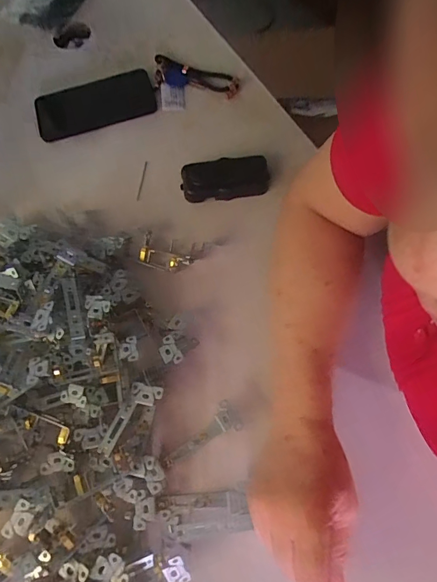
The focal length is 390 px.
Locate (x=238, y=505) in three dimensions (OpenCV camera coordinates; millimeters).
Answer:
(19, 197, 361)

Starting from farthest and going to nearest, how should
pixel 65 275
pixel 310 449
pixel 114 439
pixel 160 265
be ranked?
pixel 160 265 > pixel 65 275 > pixel 114 439 > pixel 310 449

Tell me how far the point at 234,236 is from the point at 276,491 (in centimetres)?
27.7

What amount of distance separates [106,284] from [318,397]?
0.868ft

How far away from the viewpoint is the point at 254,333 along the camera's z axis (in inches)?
17.40

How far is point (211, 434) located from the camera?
0.405 metres

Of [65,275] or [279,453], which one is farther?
[65,275]

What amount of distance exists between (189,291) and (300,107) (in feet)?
2.338

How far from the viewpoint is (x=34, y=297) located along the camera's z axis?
0.411 meters

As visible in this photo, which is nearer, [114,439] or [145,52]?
[114,439]

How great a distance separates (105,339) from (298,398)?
0.196 m

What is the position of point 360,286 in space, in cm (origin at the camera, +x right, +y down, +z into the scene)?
(14.5, -0.4, 40.2)

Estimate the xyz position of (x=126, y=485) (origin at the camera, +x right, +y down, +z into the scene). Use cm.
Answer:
(-8.6, 18.2, 36.8)

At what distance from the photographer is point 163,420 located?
1.337ft

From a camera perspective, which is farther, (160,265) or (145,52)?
(145,52)

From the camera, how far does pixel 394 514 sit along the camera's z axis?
0.371 metres

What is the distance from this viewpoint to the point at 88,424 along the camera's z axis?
15.38 inches

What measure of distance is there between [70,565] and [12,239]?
13.08 inches

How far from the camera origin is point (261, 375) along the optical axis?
1.400 ft

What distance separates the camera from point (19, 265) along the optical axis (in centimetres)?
46.1

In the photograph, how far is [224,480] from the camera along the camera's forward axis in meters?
0.386

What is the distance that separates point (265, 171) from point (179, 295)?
0.644 feet

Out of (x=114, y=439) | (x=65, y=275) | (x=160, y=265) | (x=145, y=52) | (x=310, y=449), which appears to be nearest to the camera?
(x=310, y=449)
